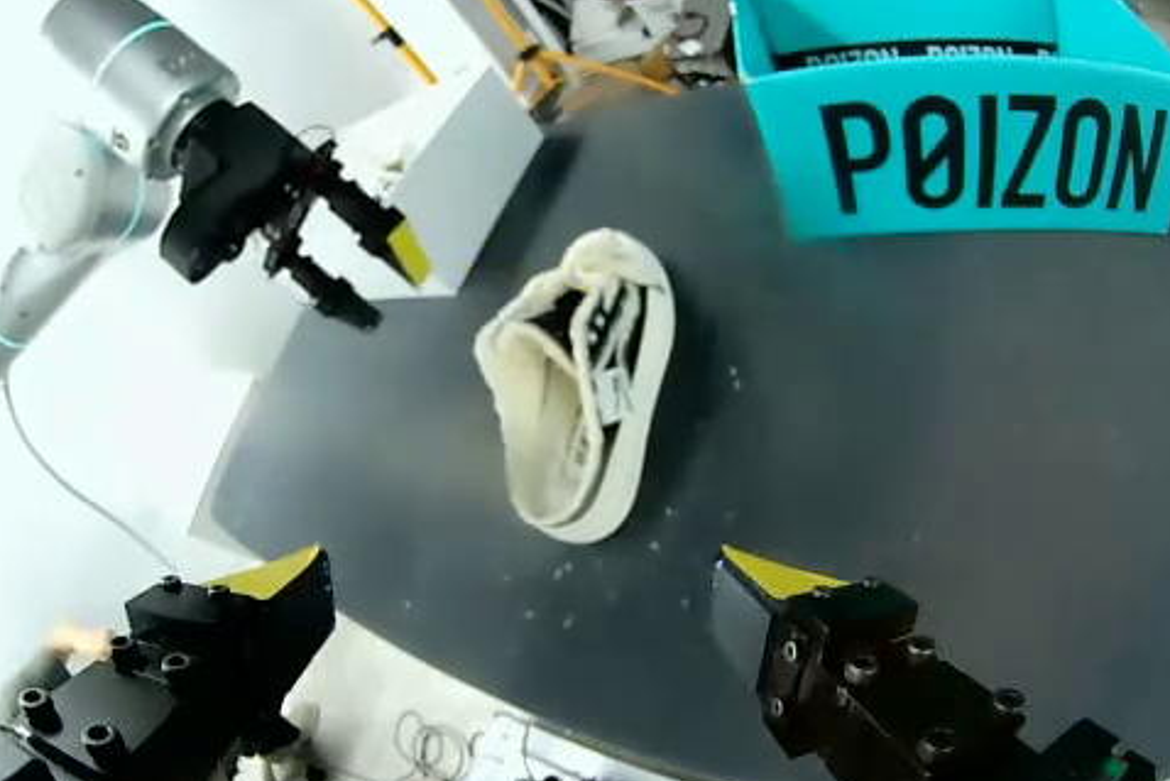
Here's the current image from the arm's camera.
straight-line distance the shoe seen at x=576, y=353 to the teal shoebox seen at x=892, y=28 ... 50.9cm
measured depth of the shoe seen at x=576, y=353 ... 33.0cm
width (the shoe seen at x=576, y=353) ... 13.3cm
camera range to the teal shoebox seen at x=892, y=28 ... 35.1cm
